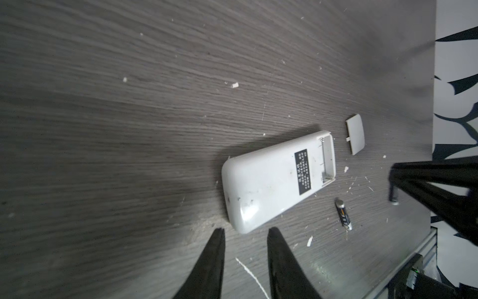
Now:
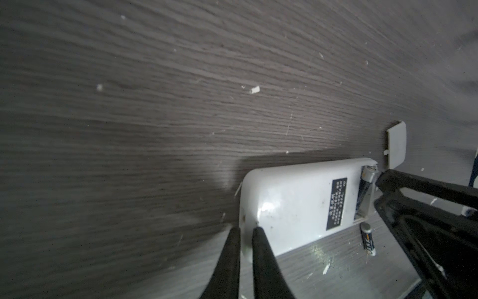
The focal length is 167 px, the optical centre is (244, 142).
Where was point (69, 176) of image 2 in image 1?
[102, 142]
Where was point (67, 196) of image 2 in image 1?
[100, 157]
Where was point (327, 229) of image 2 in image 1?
[300, 193]
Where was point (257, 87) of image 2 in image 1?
[236, 83]
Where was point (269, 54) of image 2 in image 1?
[244, 60]
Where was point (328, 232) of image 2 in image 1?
[302, 196]
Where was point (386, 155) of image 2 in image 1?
[348, 142]
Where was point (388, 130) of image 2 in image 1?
[347, 121]
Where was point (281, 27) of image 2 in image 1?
[251, 41]
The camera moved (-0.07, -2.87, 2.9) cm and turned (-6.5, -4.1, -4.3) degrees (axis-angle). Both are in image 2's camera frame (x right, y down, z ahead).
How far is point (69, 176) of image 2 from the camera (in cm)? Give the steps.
Same point in image 1: (102, 142)
Lens distortion: small
Without the rotation = (102, 142) rotated by (6.5, 4.1, 4.3) degrees = (121, 114)
Disparity in y = 114 − 176 = -62 px
Pixels from centre = 114 − 142 = -28 px
Depth = (focal length × move down − pixels from centre × move ahead) / disparity = (167 × (-2.87) − (-28) × 2.9) / (-62) = (-479.29 − (-81.2)) / (-62) = -398.09 / (-62) = 6.4 cm
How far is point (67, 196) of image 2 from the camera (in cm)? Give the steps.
Same point in image 1: (100, 157)
Lens distortion: small
Without the rotation = (100, 157) rotated by (6.5, 4.1, 4.3) degrees = (120, 128)
Disparity in y = 128 − 196 = -68 px
Pixels from centre = 128 − 142 = -14 px
Depth = (focal length × move down − pixels from centre × move ahead) / disparity = (167 × (-2.87) − (-14) × 2.9) / (-68) = (-479.29 − (-40.6)) / (-68) = -438.69 / (-68) = 6.5 cm
